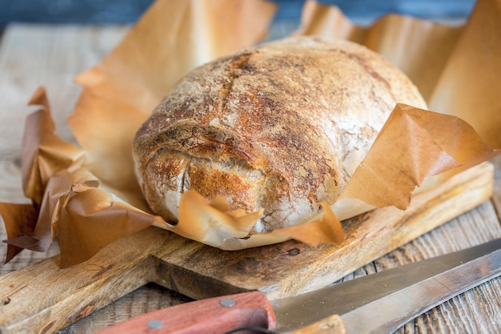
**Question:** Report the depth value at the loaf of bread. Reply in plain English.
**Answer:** The loaf of bread has a depth from the camera of 71.1 centimetres.

